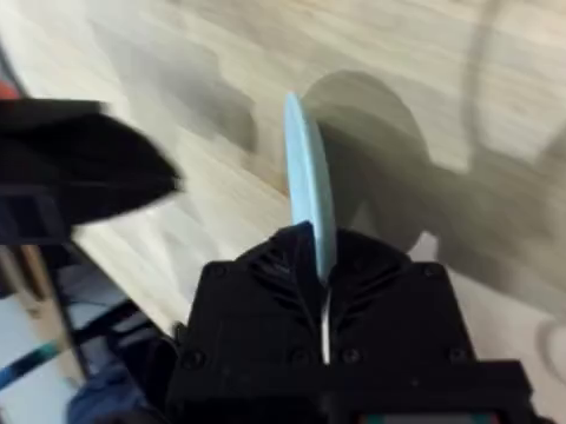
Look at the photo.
From the camera, how far is point (x=189, y=71) (cm)? -> ~30.3 centimetres.
From the camera, how far is point (x=93, y=342) (cm)? -> ~207.4 centimetres.
From the camera, how far is point (x=112, y=323) (cm)? -> ~212.5 centimetres.
From the camera, how far is point (x=505, y=191) (cm)? -> ~17.5 centimetres.
From the camera, how far is point (x=554, y=103) (cm)? -> ~14.7 centimetres.
From the camera, how far is point (x=278, y=131) (cm)? -> ~26.2 centimetres.
Give me the direct distance from point (x=554, y=103) to point (x=93, y=342). Answer in cm. -> ~224.6 centimetres.
what is distance of point (x=139, y=283) to the camera
Answer in cm. -> ~59.3 centimetres.
